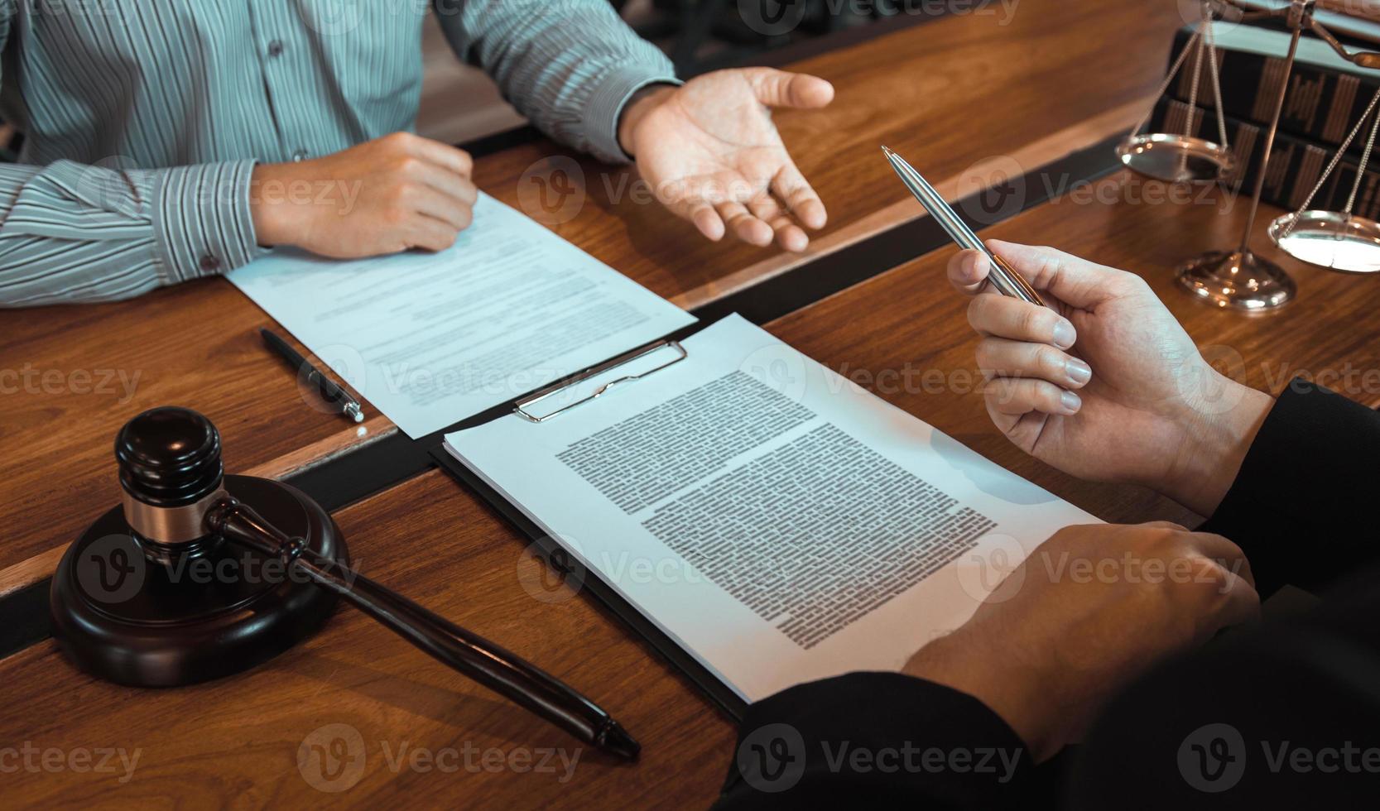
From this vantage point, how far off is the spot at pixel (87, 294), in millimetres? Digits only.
803

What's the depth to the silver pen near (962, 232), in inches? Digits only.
27.2

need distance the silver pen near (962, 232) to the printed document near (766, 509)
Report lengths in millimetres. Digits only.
159

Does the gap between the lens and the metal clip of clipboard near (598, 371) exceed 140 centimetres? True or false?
False.

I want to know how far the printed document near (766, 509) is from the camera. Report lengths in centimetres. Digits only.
64.4

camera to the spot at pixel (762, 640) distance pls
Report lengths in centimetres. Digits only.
58.4

